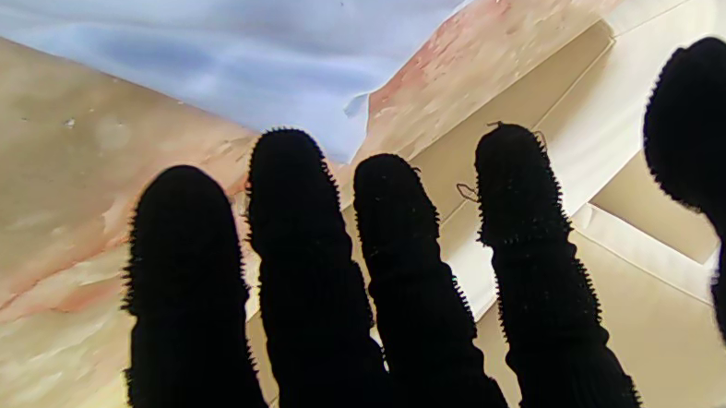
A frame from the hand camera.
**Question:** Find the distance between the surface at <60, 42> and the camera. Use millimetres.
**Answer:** 152 millimeters

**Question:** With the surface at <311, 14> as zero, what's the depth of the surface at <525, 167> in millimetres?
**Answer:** -73 millimeters

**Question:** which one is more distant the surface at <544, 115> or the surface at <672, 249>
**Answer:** the surface at <544, 115>

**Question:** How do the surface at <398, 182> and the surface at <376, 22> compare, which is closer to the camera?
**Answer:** the surface at <398, 182>

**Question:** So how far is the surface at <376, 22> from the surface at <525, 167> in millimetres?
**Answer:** 110 millimeters

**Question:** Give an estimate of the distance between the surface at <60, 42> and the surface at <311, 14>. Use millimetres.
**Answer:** 73 millimeters

